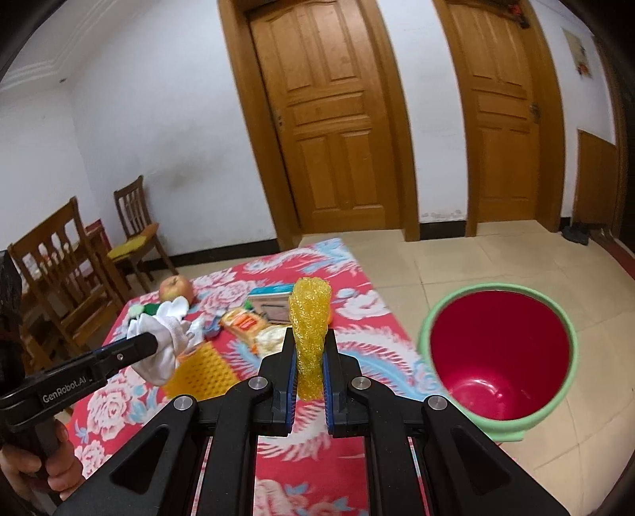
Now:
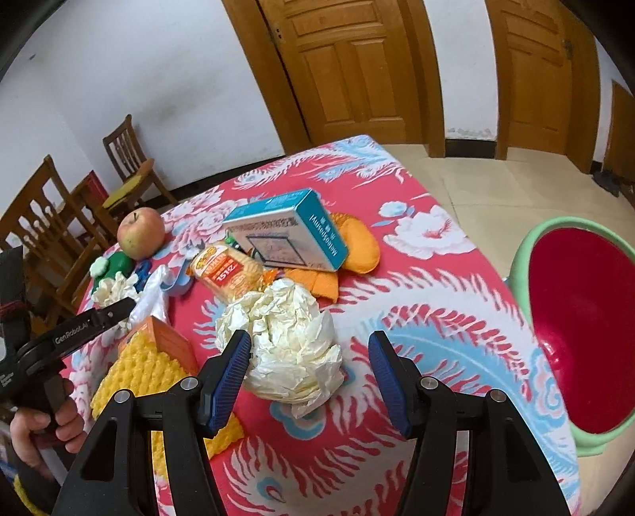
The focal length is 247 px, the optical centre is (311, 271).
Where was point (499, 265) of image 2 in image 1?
hidden
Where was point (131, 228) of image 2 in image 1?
[173, 288]
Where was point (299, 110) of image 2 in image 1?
[292, 196]
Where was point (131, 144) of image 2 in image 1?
[140, 204]
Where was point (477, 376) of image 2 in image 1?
[379, 373]
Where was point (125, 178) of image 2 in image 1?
[129, 235]
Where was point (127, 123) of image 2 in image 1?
[139, 182]
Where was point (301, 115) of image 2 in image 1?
[293, 201]
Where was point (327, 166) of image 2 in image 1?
[309, 263]
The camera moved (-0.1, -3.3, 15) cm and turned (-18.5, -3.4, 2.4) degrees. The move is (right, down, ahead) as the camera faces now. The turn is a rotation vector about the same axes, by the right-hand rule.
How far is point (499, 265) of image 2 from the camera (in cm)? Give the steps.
In image 1: hidden, so can't triangulate
Depth by eye ≈ 70.2 cm
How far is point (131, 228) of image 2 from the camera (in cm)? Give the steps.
In image 1: (173, 288)
Lens distortion: too large to triangulate
Depth by eye ≈ 24.2 cm
